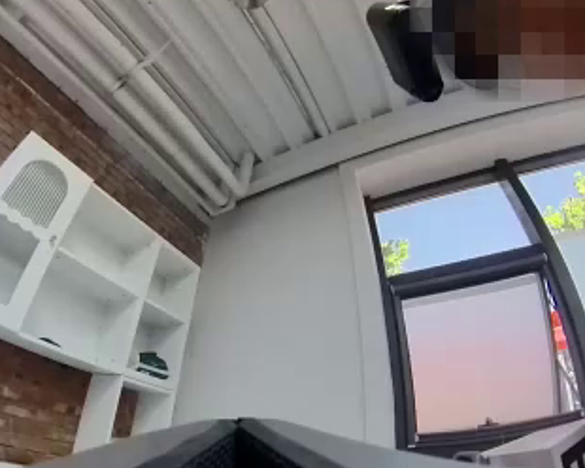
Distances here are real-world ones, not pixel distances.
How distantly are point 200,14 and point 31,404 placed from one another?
83.45 inches

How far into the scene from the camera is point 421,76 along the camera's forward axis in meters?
0.229

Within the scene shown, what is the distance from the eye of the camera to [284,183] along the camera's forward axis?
7.062 feet

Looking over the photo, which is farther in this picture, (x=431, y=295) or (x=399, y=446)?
(x=431, y=295)

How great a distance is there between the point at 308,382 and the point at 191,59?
1.921m

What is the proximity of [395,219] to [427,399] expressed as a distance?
1.143 m

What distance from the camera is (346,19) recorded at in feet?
4.789

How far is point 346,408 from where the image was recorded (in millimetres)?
1052

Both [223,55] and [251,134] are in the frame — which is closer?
[223,55]

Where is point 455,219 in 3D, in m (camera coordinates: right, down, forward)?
(1.051, -0.108, 1.786)

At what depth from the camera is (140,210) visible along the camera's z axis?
1603 millimetres

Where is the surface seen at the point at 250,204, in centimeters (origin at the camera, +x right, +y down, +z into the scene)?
(-31.8, -22.8, 216.5)

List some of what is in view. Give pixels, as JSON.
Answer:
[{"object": "window", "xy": [491, 350]}]

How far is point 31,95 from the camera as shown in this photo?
3.440 feet

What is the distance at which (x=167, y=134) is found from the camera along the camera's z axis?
1550mm

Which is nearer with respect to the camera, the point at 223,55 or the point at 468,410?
the point at 468,410

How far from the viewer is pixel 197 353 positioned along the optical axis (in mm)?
1457

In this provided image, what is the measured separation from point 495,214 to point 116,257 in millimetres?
2233
